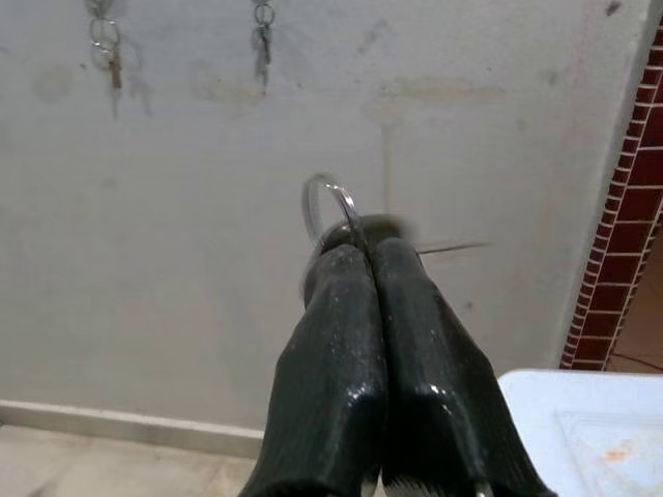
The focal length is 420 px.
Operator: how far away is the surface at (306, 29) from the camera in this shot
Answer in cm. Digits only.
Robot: 54.9
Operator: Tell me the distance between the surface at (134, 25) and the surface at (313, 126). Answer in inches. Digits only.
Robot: 11.4
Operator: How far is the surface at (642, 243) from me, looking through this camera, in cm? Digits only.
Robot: 55.5
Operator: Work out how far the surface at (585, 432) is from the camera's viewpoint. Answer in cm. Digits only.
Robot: 20.2
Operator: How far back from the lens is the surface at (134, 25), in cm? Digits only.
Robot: 59.0
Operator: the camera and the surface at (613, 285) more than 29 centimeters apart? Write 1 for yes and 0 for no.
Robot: 1
